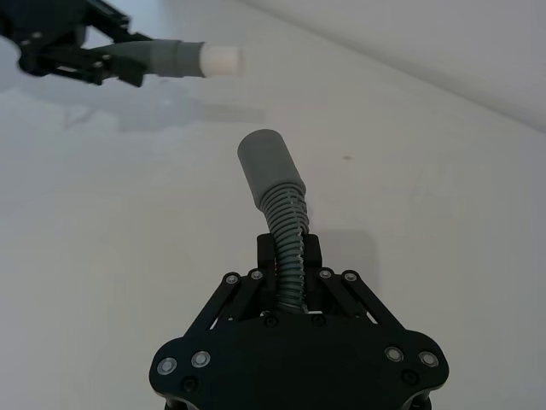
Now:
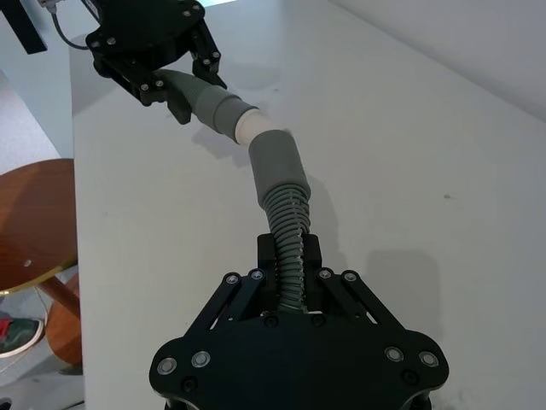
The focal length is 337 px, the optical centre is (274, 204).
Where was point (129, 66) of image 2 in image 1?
moved
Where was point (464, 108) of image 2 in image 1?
[350, 75]
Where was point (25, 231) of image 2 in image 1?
out of view
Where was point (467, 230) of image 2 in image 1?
[368, 185]
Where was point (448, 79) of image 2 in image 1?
[333, 50]
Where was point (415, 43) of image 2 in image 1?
[298, 18]
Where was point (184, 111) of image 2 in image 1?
moved
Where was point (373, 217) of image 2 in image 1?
hidden
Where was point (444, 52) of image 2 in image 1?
[325, 25]
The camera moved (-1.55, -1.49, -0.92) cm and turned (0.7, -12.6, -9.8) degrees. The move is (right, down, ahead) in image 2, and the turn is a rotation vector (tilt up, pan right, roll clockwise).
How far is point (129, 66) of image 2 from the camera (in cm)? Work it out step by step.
Same point in image 1: it moved, so can't triangulate
Estimated depth: about 22.1 cm
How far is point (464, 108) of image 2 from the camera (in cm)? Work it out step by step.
Same point in image 1: (350, 75)
Lens distortion: small
Corrected for the turn = (350, 75) rotated by (-0.7, 12.6, 9.8) degrees = (456, 91)
Parallax in y = 91 - 108 = -17 px
Pixels from centre = 91 - 204 = -113 px
Depth = (focal length * move down - pixels from centre * move ahead) / parallax = (337 * (-1.49) - (-113) * (-0.92)) / (-17) = (-502.13 - 103.96) / (-17) = -606.09 / (-17) = 35.7 cm
